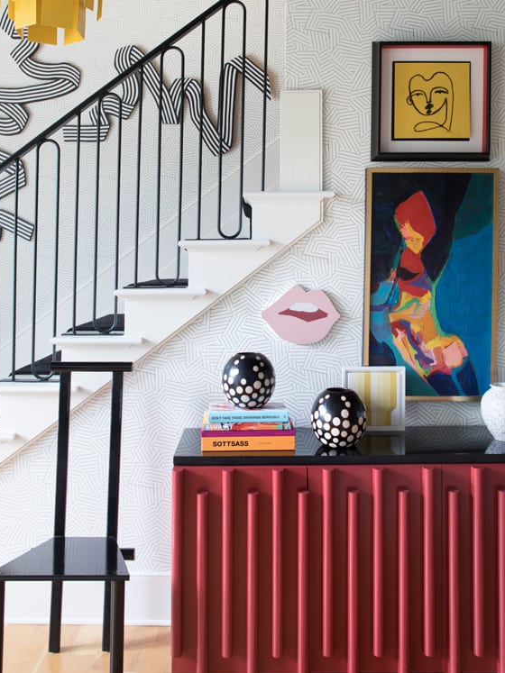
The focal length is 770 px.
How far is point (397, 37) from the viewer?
9.75 ft

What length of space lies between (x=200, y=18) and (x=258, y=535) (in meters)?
1.93

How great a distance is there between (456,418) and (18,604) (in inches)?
74.8

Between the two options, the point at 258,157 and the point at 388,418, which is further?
the point at 258,157

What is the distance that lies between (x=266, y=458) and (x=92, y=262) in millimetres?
2062

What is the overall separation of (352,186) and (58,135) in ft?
6.39

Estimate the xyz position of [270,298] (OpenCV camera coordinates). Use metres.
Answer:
(0.07, -0.15, 3.06)

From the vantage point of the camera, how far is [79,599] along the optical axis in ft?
10.3

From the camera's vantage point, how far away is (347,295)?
3.05m

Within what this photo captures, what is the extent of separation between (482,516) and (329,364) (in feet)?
2.74

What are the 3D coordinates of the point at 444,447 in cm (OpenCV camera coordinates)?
(67, 39, 272)

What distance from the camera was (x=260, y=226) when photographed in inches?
119

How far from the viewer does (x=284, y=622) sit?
2.59 m

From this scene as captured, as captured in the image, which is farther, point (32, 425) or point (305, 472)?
point (32, 425)

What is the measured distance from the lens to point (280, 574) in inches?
101

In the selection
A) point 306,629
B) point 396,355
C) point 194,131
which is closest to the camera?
point 306,629

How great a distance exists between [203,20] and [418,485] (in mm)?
1905

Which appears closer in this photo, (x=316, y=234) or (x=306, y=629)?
(x=306, y=629)

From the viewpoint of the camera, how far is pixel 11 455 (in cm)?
310

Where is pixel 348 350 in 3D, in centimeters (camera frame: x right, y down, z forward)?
(38, 5, 307)

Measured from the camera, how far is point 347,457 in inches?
101

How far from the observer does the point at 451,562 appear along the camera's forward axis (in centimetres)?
257

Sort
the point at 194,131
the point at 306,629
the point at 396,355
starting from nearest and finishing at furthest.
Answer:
1. the point at 306,629
2. the point at 396,355
3. the point at 194,131
